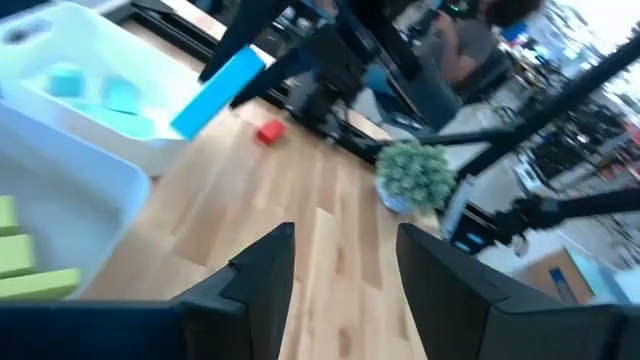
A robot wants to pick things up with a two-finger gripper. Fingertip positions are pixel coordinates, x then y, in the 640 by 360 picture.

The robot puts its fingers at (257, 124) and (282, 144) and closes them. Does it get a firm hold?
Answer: Yes

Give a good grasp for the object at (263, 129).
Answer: [[259, 124], [281, 142]]

